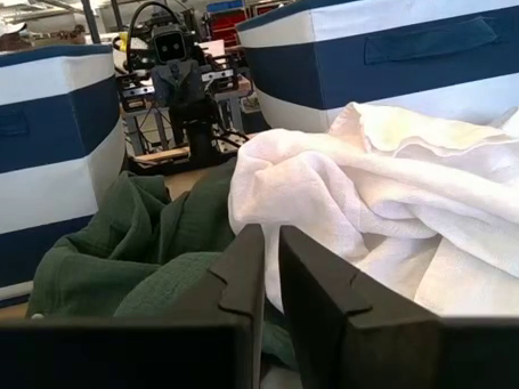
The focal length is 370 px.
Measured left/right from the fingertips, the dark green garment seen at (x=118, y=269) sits 0.10 m to the left.
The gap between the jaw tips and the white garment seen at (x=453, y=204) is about 0.14 m.
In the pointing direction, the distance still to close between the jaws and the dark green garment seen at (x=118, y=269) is 0.13 m.
